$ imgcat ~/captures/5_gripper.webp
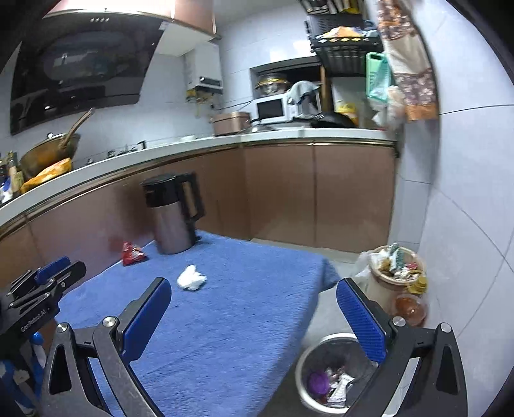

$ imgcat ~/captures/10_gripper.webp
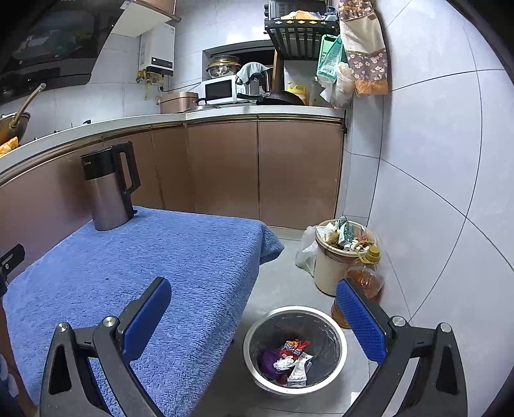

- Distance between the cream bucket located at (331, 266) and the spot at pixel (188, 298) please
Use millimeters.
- 632 mm.
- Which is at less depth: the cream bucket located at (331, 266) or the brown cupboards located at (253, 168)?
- The cream bucket.
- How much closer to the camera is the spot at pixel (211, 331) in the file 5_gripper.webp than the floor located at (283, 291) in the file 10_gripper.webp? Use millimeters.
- 561 mm.
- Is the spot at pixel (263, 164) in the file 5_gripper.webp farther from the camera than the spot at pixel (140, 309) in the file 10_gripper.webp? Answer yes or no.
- Yes.
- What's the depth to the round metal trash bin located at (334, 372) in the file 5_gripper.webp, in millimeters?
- 482 mm.
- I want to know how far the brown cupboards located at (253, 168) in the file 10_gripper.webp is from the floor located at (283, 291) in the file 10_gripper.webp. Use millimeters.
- 678 mm.
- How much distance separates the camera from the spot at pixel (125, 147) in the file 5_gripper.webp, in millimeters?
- 1015 mm.
